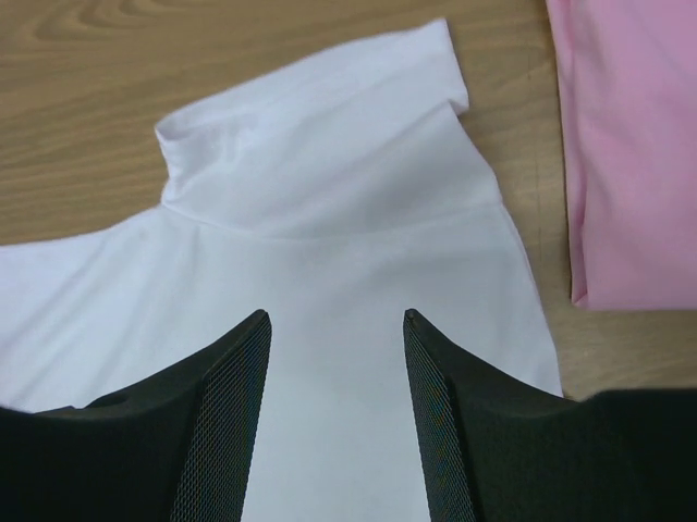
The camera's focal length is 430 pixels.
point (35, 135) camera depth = 273 mm.
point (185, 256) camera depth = 258 mm.
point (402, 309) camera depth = 228 mm.
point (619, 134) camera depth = 168 mm.
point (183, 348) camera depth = 268 mm.
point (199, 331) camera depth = 263 mm.
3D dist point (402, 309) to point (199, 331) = 127 mm.
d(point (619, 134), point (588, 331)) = 93 mm.
